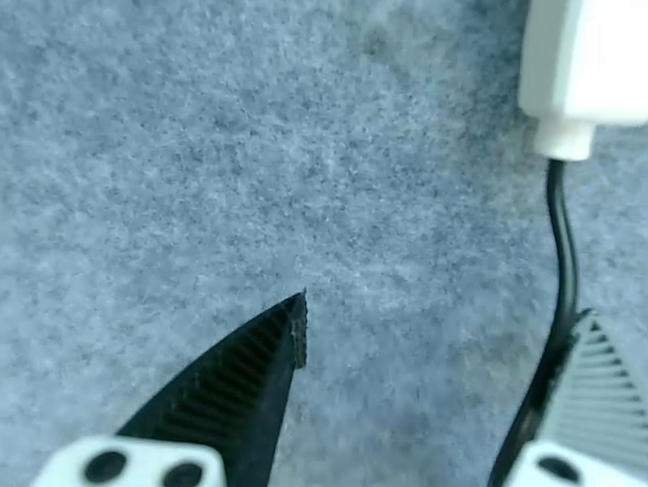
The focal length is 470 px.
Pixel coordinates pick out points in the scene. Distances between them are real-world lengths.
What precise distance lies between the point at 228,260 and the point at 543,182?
87 millimetres

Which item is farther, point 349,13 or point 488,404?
point 488,404

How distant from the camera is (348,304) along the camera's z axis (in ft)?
0.45

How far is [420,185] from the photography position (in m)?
0.12

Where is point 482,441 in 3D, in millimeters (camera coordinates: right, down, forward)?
(48, 60, 145)

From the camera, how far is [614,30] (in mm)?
78

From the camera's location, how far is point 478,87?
11.1 cm

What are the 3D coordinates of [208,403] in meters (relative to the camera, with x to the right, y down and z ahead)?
(-0.022, 0.031, 0.091)

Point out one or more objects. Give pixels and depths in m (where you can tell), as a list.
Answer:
- white block (590, 63): 0.081 m
- black cable (565, 275)

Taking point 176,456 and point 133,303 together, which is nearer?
point 176,456

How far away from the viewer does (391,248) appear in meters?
0.13

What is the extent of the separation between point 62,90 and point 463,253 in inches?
4.58

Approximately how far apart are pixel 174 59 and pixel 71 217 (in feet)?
0.19

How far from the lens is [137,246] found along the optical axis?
142 mm

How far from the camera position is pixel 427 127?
0.12 m

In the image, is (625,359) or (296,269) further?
(296,269)

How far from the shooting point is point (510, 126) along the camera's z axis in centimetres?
11.3

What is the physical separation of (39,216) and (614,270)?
16.2 cm
